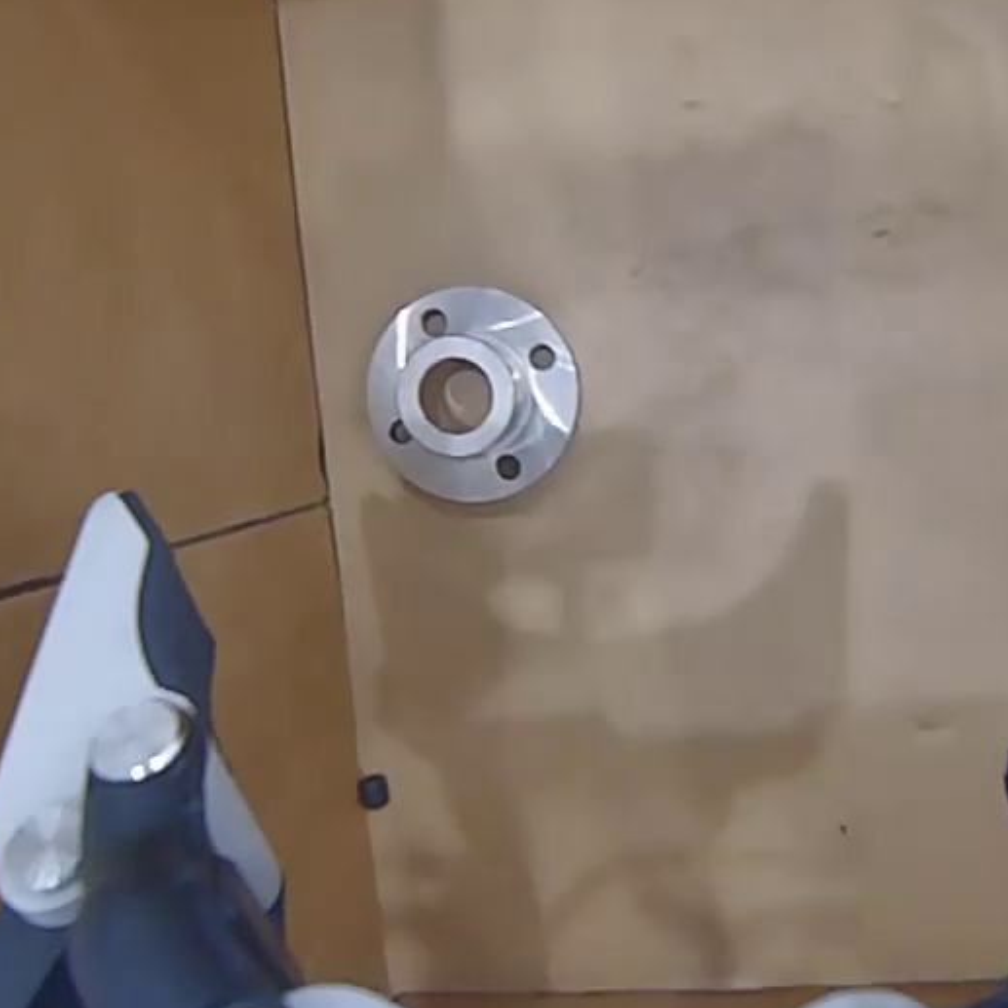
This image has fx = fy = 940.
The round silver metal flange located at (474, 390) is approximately 55 millimeters in width.
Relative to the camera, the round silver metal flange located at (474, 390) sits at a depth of 245 millimeters.
